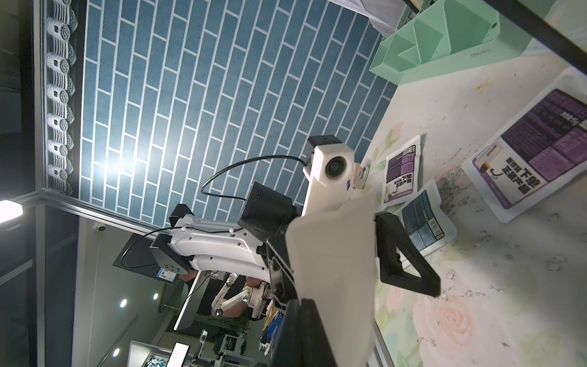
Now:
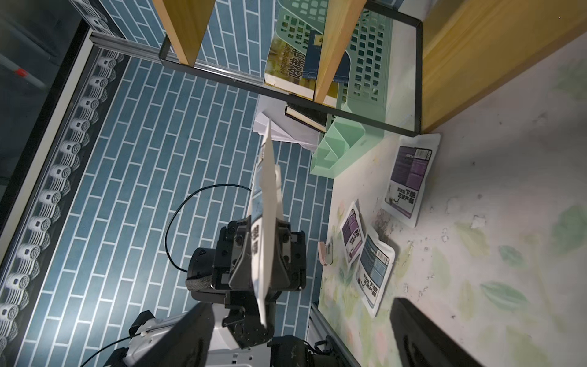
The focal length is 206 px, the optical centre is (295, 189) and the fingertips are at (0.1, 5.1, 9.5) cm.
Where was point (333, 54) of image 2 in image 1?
out of view
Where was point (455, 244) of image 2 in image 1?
[566, 283]
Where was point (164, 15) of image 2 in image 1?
out of view
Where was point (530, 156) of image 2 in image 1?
out of view
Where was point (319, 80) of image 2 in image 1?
out of view
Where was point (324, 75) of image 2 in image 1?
out of view
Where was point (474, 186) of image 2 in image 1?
out of view
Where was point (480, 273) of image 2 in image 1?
[585, 342]
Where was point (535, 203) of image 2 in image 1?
out of view
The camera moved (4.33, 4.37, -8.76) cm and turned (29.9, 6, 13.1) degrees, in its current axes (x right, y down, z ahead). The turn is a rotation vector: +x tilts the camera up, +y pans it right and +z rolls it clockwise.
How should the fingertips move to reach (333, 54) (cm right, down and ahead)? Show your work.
Match in image 1: out of view, so can't triangulate
Estimated depth ≈ 21.1 cm
Right of the camera ≈ 3.9 cm
Down from the camera ≈ -12.9 cm
From the fingertips = (right, down, depth) − fingertips = (3.9, -12.9, 21.1) − (0.1, 5.1, 9.5) = (3.8, -18.0, 11.6) cm
Is that point where the fingertips would close? no
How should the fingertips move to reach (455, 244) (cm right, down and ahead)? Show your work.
Match in image 1: (566, 283)
Lens distortion: small
With the camera's turn undone = (566, 283) rotated by (-29.9, -6, -13.1) degrees = (621, 344)
Parallax in x = 621 − 455 = 166 px
Pixels from centre = 621 − 295 = 326 px
Depth = (focal length × move right − pixels from centre × move ahead) / parallax = (206 × 4.33 − 326 × (-8.76)) / 166 = (891.98 − (-2855.76)) / 166 = 3747.74 / 166 = 22.6 cm
Right of the camera ≈ 17.5 cm
Down from the camera ≈ 5.6 cm
From the fingertips = (right, down, depth) − fingertips = (17.5, 5.6, 22.6) − (0.1, 5.1, 9.5) = (17.4, 0.5, 13.1) cm
Is that point where the fingertips would close? no
